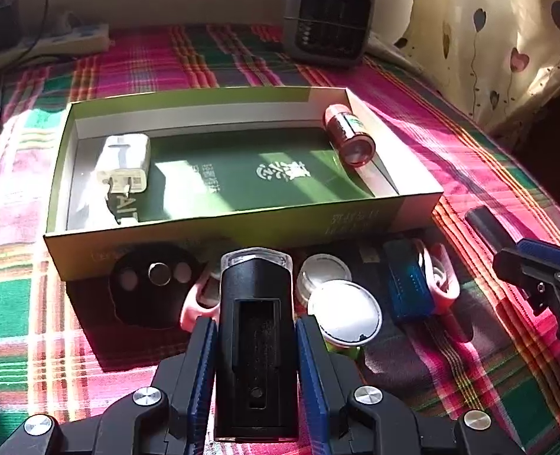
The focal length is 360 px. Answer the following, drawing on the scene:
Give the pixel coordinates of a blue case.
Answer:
[408, 289]

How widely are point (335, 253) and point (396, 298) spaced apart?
0.047 metres

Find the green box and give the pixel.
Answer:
(231, 239)

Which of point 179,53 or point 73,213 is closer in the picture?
point 73,213

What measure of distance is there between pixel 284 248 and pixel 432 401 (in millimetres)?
119

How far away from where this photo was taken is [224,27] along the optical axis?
53.5 centimetres

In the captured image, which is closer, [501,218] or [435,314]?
[435,314]

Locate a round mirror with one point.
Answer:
(344, 318)

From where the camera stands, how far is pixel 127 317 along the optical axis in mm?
154

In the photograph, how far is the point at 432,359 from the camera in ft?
0.576

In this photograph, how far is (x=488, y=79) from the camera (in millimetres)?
545

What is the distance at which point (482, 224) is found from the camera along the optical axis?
20.0 cm

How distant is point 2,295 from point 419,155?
1.147ft

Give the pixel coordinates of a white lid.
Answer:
[322,274]

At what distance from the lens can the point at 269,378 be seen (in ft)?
0.333

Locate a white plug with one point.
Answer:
[126,163]

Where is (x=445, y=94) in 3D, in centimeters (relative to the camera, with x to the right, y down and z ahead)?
(30.9, -24.4, 59.5)

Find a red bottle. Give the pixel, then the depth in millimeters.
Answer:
(349, 135), 265 millimeters

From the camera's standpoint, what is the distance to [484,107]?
0.553 metres

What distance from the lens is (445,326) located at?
193 mm

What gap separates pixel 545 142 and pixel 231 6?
0.830 m

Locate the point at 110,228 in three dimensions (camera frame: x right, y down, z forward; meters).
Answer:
(-0.077, 0.001, 0.154)
